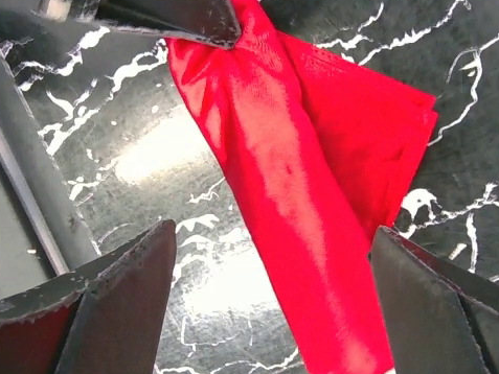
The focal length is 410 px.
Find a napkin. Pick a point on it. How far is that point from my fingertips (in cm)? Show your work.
Where the fingertips would meet: pixel (268, 234), depth ≈ 14.9 cm
Napkin: pixel (290, 166), depth ≈ 20.1 cm
Forward = object depth - fingertip depth = 20.1 - 14.9 = 5.2 cm
Right of the fingertips ≈ 1.0 cm
Down from the fingertips ≈ -2.6 cm
Total distance = √(forward² + right² + down²) = √(5.2² + 1.0² + (-2.6)²) = 5.9 cm
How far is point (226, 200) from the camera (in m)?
0.251
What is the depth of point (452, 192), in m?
0.225
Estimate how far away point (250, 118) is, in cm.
20.9
